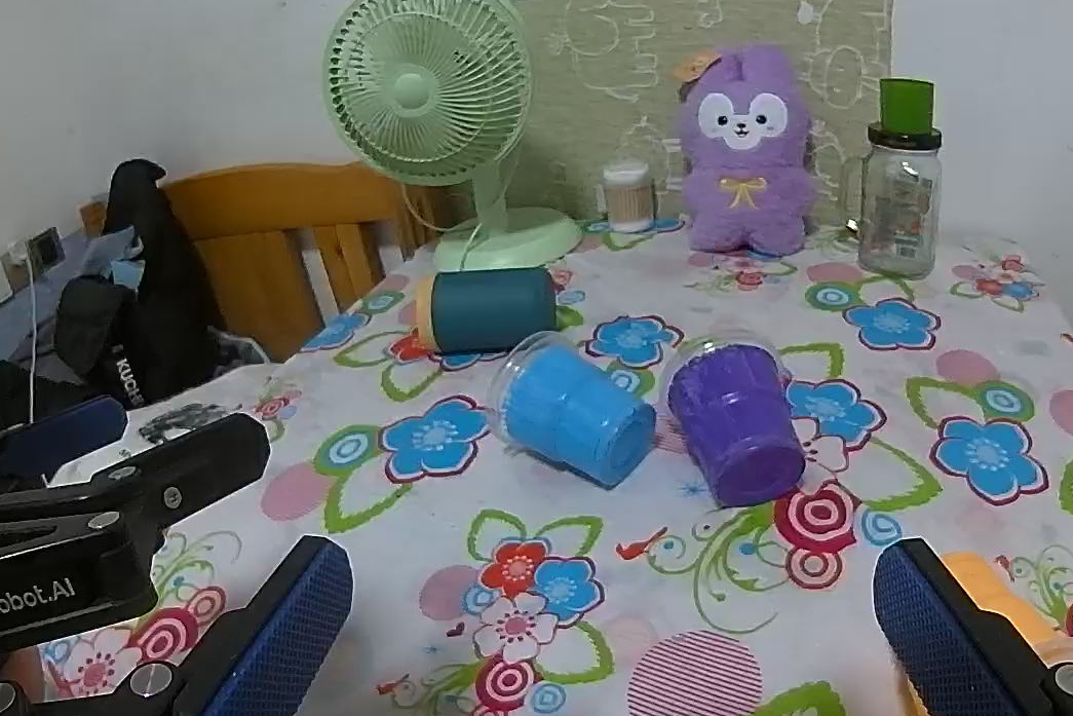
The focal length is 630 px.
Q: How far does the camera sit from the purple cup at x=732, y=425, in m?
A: 0.326 m.
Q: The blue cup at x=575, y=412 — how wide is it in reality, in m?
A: That'd be about 0.064 m.
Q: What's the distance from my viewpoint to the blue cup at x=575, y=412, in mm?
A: Roughly 353 mm.
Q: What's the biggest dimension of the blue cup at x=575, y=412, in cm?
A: Looks like 9.2 cm.
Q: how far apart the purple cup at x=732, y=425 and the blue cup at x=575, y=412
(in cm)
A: ~8.8 cm
